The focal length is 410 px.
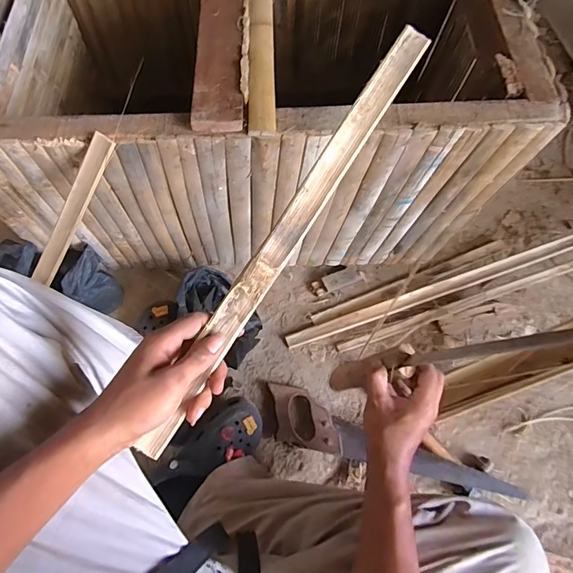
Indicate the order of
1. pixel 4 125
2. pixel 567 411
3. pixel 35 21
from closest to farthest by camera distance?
pixel 4 125
pixel 35 21
pixel 567 411

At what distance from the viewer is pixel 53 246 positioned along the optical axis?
19.57 inches

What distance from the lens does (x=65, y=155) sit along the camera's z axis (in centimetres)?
47.5

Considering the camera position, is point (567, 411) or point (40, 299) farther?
point (567, 411)

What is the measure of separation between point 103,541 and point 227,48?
21.95 inches

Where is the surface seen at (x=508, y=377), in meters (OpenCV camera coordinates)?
(0.353, 0.143, 0.767)

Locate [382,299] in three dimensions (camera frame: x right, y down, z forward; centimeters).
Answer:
(17.9, 2.0, 86.5)

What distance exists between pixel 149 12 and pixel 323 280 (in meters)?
0.659

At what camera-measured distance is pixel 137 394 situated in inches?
12.44

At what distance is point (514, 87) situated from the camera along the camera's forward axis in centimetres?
51.7

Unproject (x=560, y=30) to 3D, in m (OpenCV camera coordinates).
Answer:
(0.708, -0.684, 1.173)

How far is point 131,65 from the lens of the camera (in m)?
0.874

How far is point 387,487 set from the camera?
49.3 centimetres

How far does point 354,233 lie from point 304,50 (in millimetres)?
473

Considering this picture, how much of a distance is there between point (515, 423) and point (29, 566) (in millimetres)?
767

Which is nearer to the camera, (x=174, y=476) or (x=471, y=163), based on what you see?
(x=471, y=163)

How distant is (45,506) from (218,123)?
0.405 m

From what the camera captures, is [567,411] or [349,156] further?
[567,411]

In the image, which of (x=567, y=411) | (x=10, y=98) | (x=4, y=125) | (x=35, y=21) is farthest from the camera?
(x=567, y=411)

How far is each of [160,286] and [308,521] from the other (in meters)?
0.501

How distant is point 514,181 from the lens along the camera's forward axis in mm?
1023

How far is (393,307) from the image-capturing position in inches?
33.72

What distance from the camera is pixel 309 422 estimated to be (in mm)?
769
